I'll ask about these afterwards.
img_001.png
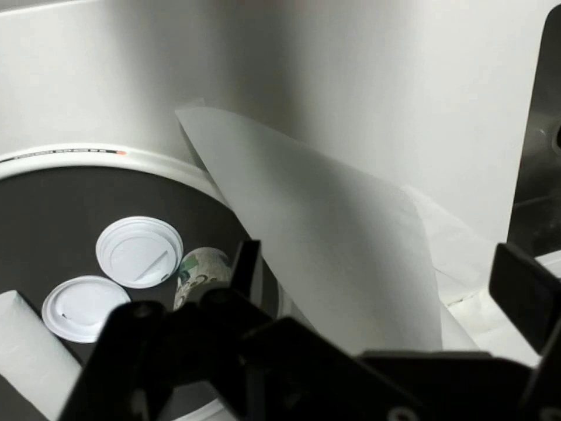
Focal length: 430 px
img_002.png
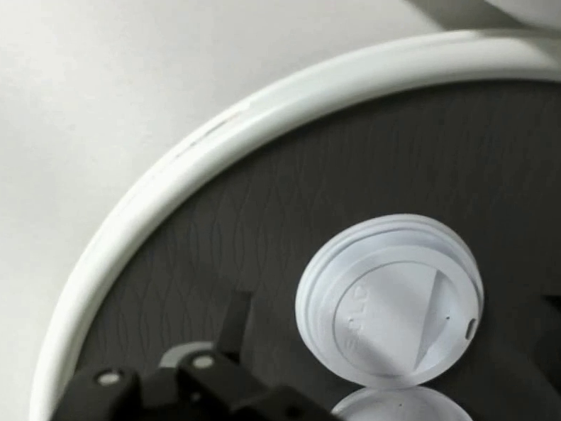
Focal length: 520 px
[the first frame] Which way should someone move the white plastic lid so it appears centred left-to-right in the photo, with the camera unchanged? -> right
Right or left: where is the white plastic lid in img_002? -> right
